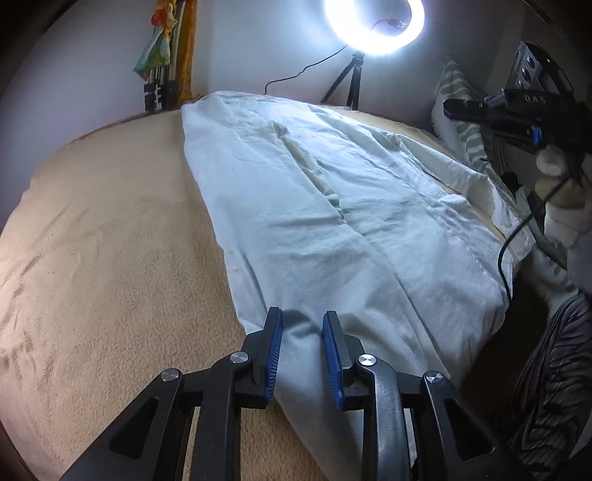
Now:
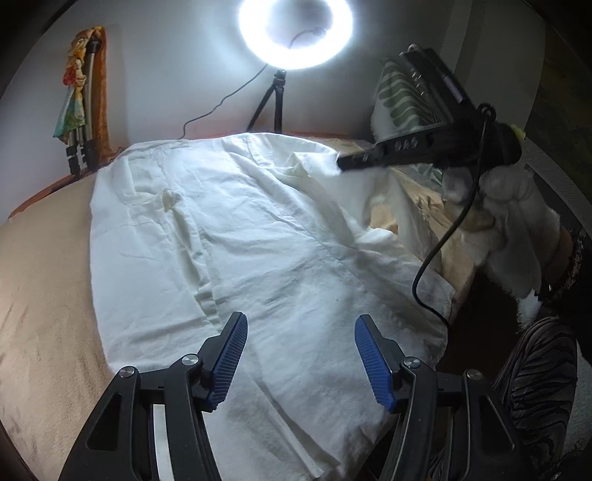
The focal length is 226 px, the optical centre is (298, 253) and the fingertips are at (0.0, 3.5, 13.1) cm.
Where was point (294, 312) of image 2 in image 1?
[408, 232]
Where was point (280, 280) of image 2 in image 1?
[392, 207]
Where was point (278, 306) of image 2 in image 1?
[394, 225]
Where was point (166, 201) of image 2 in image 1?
[276, 130]
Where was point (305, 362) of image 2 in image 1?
[428, 267]
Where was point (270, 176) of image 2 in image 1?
[366, 133]
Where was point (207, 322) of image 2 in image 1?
[343, 221]
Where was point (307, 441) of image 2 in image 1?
[436, 341]
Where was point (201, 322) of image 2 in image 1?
[338, 221]
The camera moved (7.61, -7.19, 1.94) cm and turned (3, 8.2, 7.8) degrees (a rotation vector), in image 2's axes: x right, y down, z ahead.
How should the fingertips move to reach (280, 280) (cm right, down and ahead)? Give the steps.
In image 1: (392, 207)
Lens distortion: too large to triangulate
Depth by eye: about 21.0 cm
Right of the camera = (x - centre x) * depth / focal length = (280 - 298) * 21.0 / 226 = -1.7 cm
Down from the camera = (y - centre y) * depth / focal length = (280 - 253) * 21.0 / 226 = 2.5 cm
From the fingertips = (right, down, depth) - fingertips = (-1.7, 2.5, 21.0) - (0.0, 3.5, 13.1) = (-1.7, -1.0, 7.9) cm
Between the fingers? no
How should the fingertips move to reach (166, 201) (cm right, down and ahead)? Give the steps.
In image 1: (276, 130)
Lens distortion: too large to triangulate
Depth by eye: about 23.7 cm
Right of the camera: about -16.1 cm
Down from the camera: about -6.4 cm
From the fingertips = (right, down, depth) - fingertips = (-16.1, -6.4, 23.7) - (0.0, 3.5, 13.1) = (-16.1, -9.9, 10.6) cm
Between the fingers? no
